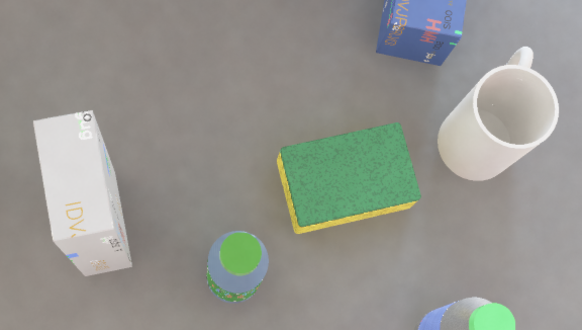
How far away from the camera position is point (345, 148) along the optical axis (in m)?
0.78

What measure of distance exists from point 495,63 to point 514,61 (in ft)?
0.20

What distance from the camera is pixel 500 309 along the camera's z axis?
64.4 centimetres

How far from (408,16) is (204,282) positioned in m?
0.29

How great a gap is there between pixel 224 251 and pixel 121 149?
0.19 m

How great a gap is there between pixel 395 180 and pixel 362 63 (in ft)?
0.42

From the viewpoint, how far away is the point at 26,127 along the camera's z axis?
0.79m

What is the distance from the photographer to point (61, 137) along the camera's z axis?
2.001 feet

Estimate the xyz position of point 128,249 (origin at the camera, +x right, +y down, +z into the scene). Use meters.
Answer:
(-0.137, 0.071, 0.764)

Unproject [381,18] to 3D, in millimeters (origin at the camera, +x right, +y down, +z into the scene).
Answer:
(84, -136, 850)

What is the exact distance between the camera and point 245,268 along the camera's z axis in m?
0.65

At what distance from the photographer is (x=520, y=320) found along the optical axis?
79.3 cm

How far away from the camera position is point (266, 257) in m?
0.69

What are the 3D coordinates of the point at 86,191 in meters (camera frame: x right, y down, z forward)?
(-0.136, 0.018, 0.602)

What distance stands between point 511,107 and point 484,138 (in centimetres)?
9.2

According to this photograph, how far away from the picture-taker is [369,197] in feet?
2.52

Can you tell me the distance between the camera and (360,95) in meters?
0.83
